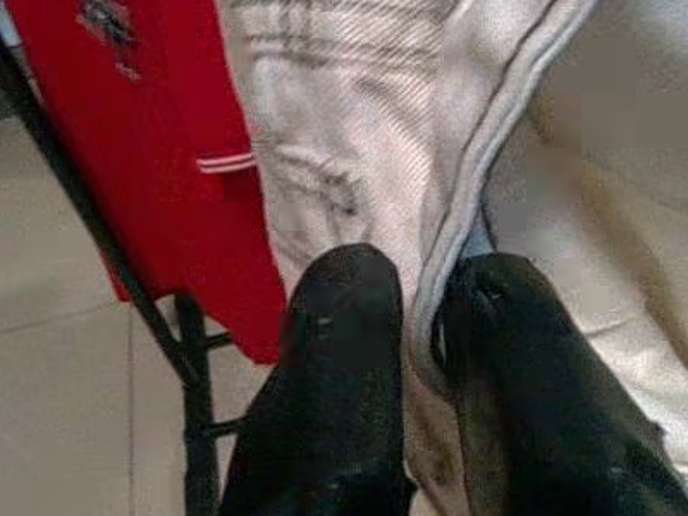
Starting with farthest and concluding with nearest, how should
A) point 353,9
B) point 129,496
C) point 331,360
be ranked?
point 129,496 → point 353,9 → point 331,360

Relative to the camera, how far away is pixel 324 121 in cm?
11.8

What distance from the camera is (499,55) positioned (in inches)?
3.08

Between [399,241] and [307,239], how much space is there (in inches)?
1.34

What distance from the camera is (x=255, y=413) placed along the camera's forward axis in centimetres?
7.3

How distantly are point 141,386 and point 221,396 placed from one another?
0.11 meters

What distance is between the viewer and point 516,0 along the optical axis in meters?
0.08

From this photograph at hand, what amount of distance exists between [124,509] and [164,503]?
0.157 feet

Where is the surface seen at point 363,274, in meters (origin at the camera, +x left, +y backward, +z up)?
(-0.002, -0.081, -0.002)

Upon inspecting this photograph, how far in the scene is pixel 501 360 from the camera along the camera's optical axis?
0.07 m

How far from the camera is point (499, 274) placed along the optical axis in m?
0.08

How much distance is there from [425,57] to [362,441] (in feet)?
0.20

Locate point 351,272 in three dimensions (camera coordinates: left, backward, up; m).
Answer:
(-0.001, -0.081, -0.002)

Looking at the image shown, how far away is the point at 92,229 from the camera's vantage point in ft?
2.19

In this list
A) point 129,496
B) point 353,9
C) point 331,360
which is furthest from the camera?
point 129,496

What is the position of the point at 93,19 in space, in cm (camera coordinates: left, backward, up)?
(17.3, -48.2, 16.5)

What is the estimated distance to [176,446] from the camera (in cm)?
87.2

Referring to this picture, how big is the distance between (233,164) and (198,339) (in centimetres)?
50.4

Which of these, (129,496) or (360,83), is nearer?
(360,83)

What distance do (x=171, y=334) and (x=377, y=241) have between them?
0.74 metres

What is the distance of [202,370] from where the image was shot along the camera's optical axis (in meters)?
0.89

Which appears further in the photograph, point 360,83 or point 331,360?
point 360,83
